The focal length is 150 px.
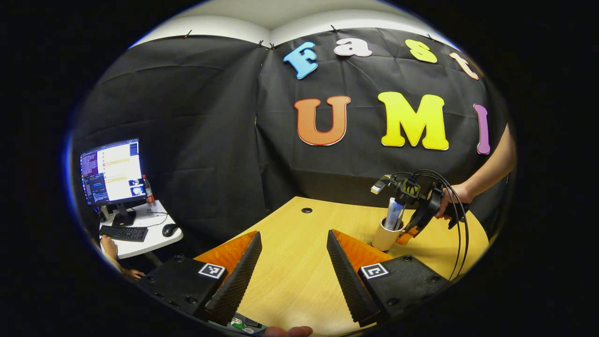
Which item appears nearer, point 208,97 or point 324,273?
point 324,273

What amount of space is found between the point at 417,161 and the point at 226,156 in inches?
37.51

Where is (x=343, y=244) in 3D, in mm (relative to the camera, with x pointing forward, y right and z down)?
(114, 40, 71)

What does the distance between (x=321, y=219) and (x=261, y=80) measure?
95.1cm

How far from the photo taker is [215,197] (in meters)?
0.73

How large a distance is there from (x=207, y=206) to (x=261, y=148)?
1.636 feet

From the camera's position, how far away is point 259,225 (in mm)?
544

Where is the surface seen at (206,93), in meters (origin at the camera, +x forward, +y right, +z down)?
(0.582, -0.492, -0.480)

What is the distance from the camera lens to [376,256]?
8.6 cm

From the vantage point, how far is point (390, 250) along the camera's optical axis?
0.34 m

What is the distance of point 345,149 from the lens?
67.9 cm

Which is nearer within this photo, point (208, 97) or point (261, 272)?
point (261, 272)

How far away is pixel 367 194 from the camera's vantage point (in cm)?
66.7

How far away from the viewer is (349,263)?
0.270 ft

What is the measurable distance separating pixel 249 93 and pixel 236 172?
1.763ft

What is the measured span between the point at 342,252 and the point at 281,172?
2.557ft

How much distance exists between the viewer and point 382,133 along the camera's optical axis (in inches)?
23.05

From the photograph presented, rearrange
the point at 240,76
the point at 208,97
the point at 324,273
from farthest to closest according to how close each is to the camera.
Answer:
the point at 240,76 → the point at 208,97 → the point at 324,273

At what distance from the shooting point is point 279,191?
34.81 inches

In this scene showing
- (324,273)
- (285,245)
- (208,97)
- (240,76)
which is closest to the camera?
(324,273)

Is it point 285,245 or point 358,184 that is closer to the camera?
point 285,245

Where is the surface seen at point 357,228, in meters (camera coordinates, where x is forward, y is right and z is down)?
(0.493, 0.223, 0.236)

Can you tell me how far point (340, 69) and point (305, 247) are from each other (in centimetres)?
93.2
